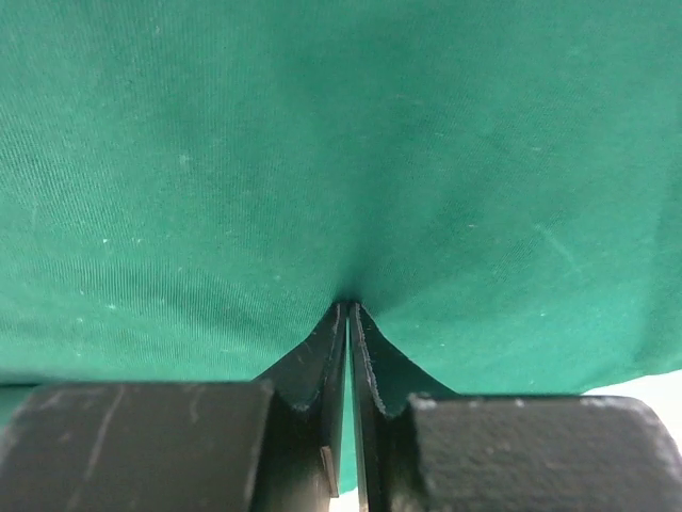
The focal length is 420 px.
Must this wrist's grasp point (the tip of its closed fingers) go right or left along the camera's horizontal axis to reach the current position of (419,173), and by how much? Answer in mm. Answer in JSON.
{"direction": "right", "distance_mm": 20}

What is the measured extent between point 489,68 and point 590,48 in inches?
0.86

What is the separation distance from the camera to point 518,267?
0.141 metres

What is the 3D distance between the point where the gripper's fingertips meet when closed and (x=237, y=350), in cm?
4.4

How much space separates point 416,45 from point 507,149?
1.54 inches

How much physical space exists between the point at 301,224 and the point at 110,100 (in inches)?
2.08

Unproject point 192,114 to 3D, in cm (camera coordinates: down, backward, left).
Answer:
(-3.2, -9.0, 3.4)

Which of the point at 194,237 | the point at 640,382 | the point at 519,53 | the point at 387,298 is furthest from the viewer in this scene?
the point at 640,382

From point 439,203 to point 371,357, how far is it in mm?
49

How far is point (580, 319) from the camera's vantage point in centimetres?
16.9

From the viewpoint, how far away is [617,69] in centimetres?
9.4

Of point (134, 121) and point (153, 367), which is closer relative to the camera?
point (134, 121)

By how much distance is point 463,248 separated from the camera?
13.2 cm

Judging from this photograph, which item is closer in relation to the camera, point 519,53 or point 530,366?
point 519,53

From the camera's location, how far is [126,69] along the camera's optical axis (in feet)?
0.267

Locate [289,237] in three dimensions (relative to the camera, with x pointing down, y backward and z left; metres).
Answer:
(-0.007, -0.120, 0.017)

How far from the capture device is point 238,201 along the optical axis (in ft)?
0.357

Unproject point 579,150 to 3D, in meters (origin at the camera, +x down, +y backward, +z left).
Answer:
(-0.030, -0.110, -0.061)

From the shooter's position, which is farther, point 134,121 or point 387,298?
point 387,298

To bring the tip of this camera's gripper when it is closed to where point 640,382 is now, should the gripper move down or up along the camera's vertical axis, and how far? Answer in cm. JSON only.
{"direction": "down", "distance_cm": 4.5}

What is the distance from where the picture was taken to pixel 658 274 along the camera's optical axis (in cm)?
15.2

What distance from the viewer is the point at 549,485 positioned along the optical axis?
1.15 inches

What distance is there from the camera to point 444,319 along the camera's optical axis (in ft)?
0.515

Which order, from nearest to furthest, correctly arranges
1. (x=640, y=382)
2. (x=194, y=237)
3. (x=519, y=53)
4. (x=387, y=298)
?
(x=519, y=53) → (x=194, y=237) → (x=387, y=298) → (x=640, y=382)

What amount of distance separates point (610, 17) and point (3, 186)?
0.139 metres

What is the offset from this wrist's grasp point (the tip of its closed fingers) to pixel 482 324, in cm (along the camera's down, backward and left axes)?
(0.6, -1.3, -5.3)

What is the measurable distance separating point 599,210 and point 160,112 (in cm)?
12.3
